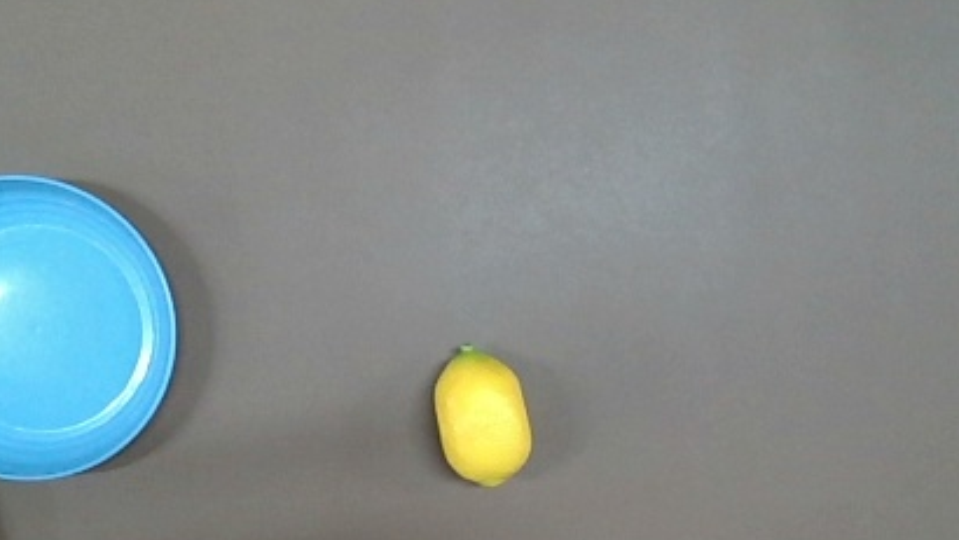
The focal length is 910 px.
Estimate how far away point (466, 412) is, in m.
0.563
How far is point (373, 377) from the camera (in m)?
0.618
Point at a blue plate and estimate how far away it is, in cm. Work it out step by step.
Position in the image: (19, 302)
Opposite edges: (21, 176), (21, 478)
Size in the image = 478 - 176 = 302 px
Actual size ~ 19.6 cm
Depth = focal length * actual size / size in the image = 910 * 19.6 / 302 = 59.1 cm
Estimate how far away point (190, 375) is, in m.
0.613
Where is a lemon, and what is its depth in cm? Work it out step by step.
Position in the image: (478, 391)
Opposite edges: (465, 347), (497, 484)
Size in the image = sqrt((497 - 465)**2 + (484 - 347)**2) = 141 px
Actual size ~ 9.0 cm
Depth = focal length * actual size / size in the image = 910 * 9.0 / 141 = 58.1 cm
